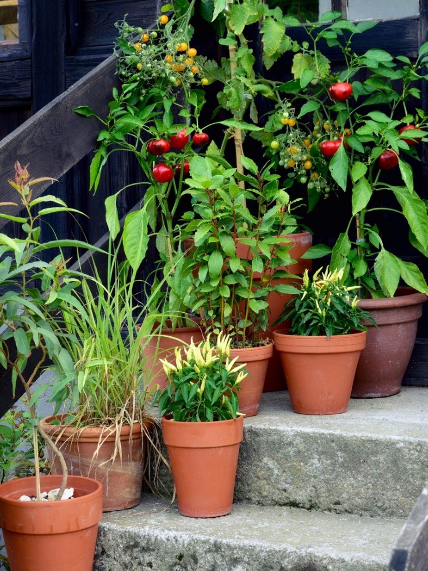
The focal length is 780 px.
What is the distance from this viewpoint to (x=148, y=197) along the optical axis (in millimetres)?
2742

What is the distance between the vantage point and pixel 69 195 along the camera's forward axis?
343cm

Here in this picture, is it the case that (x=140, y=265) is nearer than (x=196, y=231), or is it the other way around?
(x=196, y=231)

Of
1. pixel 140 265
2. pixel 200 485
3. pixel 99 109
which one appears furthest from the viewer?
pixel 140 265

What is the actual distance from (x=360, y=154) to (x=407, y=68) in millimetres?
356

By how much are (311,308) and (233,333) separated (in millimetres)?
263

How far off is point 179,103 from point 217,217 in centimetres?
78

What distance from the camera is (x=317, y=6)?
10.4ft

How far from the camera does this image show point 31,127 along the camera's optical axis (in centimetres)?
230

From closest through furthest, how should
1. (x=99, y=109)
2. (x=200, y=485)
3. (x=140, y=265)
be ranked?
(x=200, y=485)
(x=99, y=109)
(x=140, y=265)

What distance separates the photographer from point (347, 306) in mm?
2486

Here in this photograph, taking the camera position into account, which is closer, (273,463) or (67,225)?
(273,463)

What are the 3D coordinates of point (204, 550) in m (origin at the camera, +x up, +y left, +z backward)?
(-0.69, 0.02, -2.04)

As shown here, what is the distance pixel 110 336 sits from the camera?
341 cm

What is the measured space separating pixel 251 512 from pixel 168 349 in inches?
21.1

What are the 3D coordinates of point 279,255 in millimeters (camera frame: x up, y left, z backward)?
(98, -216, -2568)

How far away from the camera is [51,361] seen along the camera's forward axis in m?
2.72

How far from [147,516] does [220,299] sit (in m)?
0.72

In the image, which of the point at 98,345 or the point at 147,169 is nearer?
the point at 98,345

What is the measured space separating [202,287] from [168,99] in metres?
0.69

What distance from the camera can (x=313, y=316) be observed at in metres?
2.48

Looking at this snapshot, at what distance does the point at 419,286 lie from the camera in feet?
8.76

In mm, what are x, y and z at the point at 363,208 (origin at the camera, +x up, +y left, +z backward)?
(274, -536, -2805)
